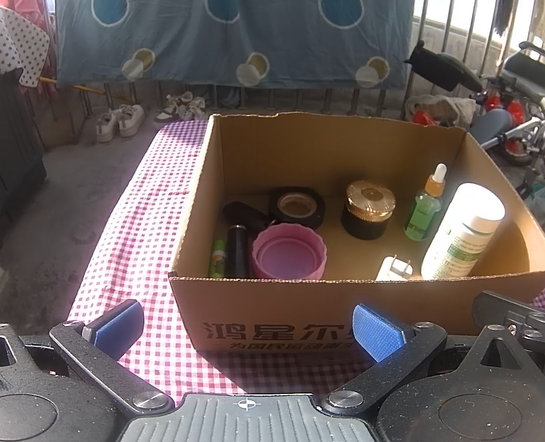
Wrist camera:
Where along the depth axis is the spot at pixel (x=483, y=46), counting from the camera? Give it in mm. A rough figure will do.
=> 1256
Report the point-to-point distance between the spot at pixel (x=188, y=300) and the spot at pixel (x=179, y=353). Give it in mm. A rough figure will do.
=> 85
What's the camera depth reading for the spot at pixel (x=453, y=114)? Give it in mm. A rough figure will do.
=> 1259
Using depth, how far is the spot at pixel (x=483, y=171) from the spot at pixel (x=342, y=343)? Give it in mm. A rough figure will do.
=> 231
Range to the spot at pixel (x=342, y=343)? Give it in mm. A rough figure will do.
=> 237
